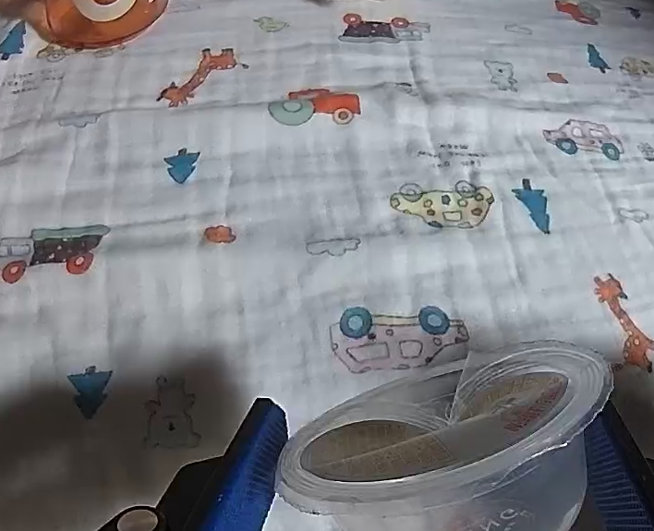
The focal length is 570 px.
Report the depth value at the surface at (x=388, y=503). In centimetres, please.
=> 9.7
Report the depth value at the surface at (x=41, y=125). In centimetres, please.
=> 24.6
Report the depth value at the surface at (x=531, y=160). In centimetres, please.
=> 27.9
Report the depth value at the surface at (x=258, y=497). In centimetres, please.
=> 10.3
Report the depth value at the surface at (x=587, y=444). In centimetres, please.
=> 10.3
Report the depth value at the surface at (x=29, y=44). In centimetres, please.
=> 27.3
